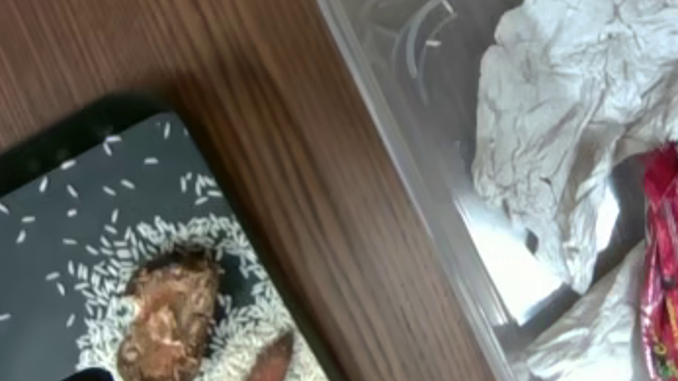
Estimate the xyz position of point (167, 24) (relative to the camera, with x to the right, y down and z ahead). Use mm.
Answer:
(-77, -76, 302)

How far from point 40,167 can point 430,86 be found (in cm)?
18.1

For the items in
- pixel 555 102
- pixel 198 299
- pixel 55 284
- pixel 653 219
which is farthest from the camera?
pixel 55 284

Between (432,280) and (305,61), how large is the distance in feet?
0.393

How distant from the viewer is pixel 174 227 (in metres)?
0.311

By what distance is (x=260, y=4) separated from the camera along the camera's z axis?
29.6cm

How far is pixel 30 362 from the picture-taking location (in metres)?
0.330

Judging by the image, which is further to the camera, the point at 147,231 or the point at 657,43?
the point at 147,231

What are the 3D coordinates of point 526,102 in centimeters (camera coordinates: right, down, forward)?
(8.3, -3.9, 27.3)

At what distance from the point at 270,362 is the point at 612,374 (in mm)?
158

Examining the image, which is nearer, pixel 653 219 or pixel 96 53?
pixel 653 219

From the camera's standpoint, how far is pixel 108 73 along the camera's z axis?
0.308 m

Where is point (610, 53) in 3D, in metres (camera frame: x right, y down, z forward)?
(0.120, -0.061, 0.266)

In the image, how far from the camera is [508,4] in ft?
0.917

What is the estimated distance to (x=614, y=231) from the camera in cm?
27.4

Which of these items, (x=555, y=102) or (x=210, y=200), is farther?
(x=210, y=200)

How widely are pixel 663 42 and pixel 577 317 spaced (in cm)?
12.9

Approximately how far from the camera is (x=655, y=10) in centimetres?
26.0

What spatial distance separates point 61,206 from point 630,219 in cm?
26.2

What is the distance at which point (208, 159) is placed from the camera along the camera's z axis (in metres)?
0.305

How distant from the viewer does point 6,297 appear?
1.069ft

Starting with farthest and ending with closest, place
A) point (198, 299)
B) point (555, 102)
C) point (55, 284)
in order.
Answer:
1. point (55, 284)
2. point (198, 299)
3. point (555, 102)

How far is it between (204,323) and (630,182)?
20.2 cm
